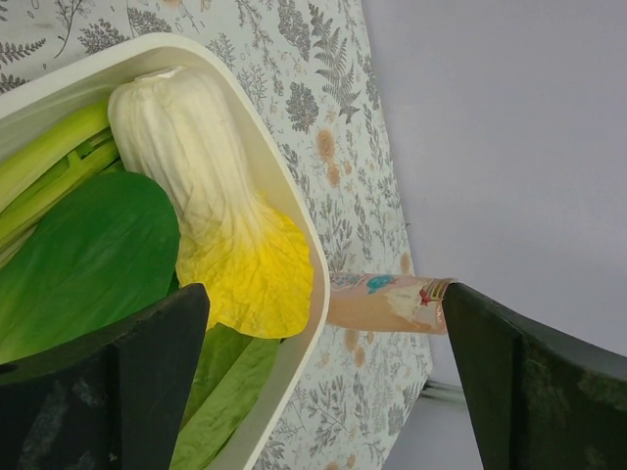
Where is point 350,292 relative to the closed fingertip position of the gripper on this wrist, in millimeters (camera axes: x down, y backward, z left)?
(43, -315, -37)

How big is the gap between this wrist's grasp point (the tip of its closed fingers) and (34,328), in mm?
147

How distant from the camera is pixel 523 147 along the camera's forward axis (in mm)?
585

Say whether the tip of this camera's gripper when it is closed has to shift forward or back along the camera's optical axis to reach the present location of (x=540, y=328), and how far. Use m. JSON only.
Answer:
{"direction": "back", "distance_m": 0.052}

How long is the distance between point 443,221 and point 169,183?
532 mm

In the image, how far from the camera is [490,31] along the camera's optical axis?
0.550m

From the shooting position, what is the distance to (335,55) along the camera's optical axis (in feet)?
1.839

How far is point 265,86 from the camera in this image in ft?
1.476

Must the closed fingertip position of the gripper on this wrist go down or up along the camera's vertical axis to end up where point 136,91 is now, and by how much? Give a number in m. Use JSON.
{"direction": "up", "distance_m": 0.105}

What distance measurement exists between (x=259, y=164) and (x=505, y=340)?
0.275 metres

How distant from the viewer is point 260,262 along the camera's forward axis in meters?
0.306

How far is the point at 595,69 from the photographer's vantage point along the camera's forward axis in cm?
50.1

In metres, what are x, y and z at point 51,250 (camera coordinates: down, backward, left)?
(0.008, -0.218, 0.133)

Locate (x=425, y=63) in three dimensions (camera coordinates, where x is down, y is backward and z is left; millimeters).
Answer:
(-251, -613, -164)

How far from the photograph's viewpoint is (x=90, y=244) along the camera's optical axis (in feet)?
0.727

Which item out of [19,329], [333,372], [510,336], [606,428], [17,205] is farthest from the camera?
[333,372]

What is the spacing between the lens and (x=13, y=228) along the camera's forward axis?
0.237 meters

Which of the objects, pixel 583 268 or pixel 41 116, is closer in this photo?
pixel 41 116

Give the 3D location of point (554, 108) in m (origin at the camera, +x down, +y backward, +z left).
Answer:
(-0.167, -0.544, -0.316)

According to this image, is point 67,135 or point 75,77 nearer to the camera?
point 75,77

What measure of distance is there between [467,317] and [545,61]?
0.536 m

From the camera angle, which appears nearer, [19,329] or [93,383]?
[93,383]

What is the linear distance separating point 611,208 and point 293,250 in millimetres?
472

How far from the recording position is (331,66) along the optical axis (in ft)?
1.810

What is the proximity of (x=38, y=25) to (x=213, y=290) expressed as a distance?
0.205 m

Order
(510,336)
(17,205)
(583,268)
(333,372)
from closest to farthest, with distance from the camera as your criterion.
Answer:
(510,336) → (17,205) → (333,372) → (583,268)

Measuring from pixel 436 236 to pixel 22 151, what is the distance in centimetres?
60.8
